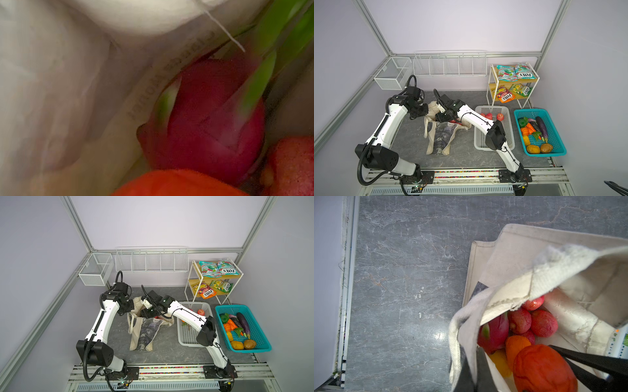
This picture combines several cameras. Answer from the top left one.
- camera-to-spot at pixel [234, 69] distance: 191 mm
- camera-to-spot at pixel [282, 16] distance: 195 mm
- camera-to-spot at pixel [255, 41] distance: 195 mm
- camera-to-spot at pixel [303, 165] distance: 178 mm
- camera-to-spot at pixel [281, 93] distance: 225 mm
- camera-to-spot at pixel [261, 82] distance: 181 mm
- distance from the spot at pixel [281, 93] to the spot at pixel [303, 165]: 66 mm
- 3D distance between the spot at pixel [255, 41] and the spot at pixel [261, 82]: 32 mm
